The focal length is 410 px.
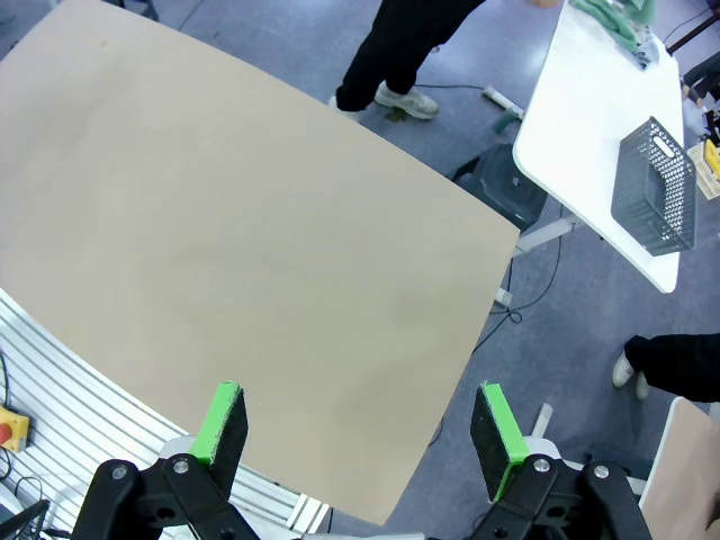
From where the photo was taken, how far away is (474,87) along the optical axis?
1.937 m

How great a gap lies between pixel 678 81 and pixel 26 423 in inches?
90.00

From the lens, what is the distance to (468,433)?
62.27 inches

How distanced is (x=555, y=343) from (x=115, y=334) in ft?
5.889

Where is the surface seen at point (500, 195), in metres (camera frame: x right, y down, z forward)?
(0.474, -0.289, 1.319)

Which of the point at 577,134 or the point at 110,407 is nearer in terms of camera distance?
the point at 110,407

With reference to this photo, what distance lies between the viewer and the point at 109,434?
24.60 inches

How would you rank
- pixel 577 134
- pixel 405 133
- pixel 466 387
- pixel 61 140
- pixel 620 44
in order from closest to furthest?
pixel 61 140 < pixel 577 134 < pixel 620 44 < pixel 466 387 < pixel 405 133

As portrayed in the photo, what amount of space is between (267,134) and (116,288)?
14.31 inches

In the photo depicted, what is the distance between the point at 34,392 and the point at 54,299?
0.834ft

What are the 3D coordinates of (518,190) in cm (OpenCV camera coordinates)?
(55.3, -31.4, 134.2)

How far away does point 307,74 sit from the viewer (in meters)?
1.706

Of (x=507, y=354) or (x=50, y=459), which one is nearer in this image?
(x=50, y=459)

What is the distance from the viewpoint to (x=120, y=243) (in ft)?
1.879

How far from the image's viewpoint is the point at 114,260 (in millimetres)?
565

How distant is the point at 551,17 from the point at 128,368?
10.576 ft

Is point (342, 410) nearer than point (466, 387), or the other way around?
point (342, 410)

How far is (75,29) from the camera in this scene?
0.609 metres

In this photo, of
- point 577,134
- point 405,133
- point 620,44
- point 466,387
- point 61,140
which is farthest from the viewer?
point 405,133

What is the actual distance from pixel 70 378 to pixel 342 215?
0.609 meters

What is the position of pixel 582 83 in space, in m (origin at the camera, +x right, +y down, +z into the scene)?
(0.609, -0.540, 0.913)

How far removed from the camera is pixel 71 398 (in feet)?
2.023

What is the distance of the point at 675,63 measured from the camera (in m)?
1.159
